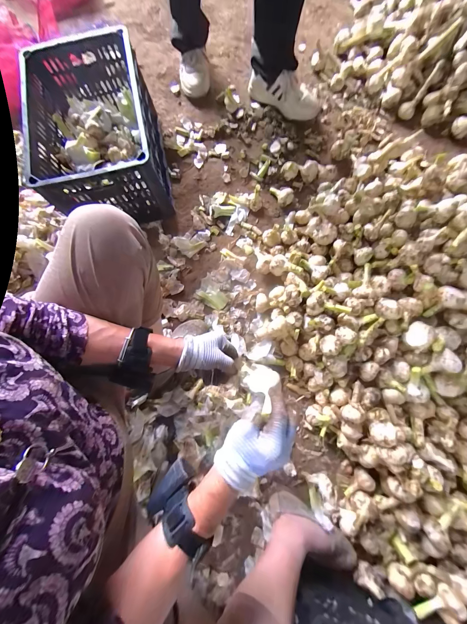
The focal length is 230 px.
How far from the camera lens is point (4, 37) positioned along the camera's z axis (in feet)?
2.844

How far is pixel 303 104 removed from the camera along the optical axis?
790 millimetres

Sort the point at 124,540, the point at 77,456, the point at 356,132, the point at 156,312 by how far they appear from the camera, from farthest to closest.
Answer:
1. the point at 356,132
2. the point at 156,312
3. the point at 124,540
4. the point at 77,456

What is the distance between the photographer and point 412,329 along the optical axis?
0.563 m

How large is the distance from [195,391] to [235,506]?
12.23 inches

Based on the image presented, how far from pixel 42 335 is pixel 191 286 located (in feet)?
1.525

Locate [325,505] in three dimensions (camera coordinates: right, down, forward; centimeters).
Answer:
(22.7, 47.7, 57.5)

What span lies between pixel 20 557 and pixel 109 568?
0.537 feet

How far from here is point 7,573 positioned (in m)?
0.149

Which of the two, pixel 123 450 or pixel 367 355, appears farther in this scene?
pixel 367 355

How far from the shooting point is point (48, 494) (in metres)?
0.187

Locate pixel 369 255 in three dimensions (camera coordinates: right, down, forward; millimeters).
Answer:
(368, -153, 629)

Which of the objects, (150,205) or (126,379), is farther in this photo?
(150,205)

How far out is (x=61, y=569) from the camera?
174 mm

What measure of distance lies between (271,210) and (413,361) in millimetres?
592

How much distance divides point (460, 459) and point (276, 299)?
59.5 cm

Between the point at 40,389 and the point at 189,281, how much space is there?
540 mm

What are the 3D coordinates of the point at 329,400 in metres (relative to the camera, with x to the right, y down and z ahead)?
(0.249, 0.228, 0.601)

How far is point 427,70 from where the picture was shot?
766mm

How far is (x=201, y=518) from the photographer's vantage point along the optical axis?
271 mm

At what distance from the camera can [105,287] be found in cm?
35.4

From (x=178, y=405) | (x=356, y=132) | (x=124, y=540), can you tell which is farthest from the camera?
(x=356, y=132)
